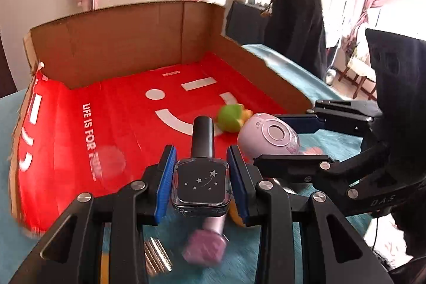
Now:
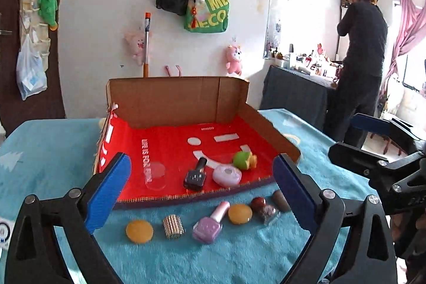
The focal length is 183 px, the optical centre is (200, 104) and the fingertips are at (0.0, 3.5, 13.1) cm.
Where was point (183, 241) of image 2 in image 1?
[174, 271]
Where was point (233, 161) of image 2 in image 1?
[218, 121]
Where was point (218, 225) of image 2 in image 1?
[221, 240]
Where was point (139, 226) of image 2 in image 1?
[103, 263]
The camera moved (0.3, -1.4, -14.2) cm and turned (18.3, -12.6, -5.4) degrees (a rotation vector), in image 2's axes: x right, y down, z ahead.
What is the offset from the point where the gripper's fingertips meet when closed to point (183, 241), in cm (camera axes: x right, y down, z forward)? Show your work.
Match in image 1: (174, 271)
Lens distortion: too large to triangulate
Depth by eye ~ 21.0 cm
Right of the camera ~ -2.4 cm
Down from the camera ~ 19.8 cm
Offset = (right, down, depth) - fingertips = (-2.4, 19.8, 21.0) - (0.0, 3.5, 13.1) = (-2.4, 16.3, 7.9) cm
Between the fingers? no
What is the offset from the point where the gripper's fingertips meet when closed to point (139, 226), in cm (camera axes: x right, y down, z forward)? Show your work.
Match in image 1: (103, 263)
Lens distortion: too large to triangulate
Depth by eye ~ 20.8 cm
Right of the camera ~ -8.7 cm
Down from the camera ~ 17.4 cm
Offset = (right, down, depth) - fingertips = (-8.7, 17.4, 20.8) - (0.0, 3.5, 13.1) = (-8.7, 13.9, 7.7) cm
Between the fingers? no
